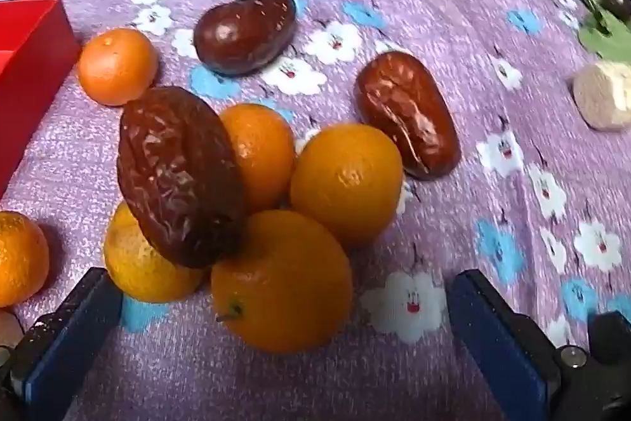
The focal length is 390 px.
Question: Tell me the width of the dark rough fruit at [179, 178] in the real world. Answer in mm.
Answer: 26

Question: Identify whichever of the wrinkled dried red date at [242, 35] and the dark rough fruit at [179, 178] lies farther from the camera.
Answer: wrinkled dried red date

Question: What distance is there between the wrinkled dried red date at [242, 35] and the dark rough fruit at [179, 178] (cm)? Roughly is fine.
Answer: 9

